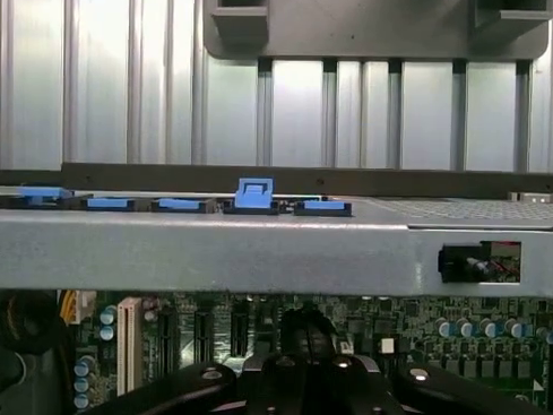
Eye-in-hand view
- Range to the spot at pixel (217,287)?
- 10.5 centimeters
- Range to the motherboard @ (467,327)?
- 25.0 centimeters
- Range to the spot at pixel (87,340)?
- 26.0 centimeters
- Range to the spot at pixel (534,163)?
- 27.0 centimeters
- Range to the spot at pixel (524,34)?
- 25.9 centimeters
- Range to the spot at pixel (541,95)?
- 26.8 centimeters
